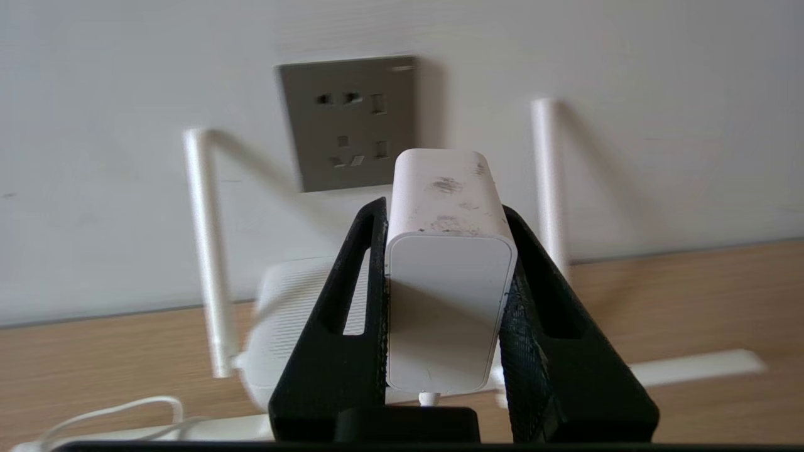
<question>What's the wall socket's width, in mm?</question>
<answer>84 mm</answer>
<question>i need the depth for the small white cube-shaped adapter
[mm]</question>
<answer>91 mm</answer>
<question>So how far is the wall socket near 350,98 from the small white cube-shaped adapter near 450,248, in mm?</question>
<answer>206 mm</answer>
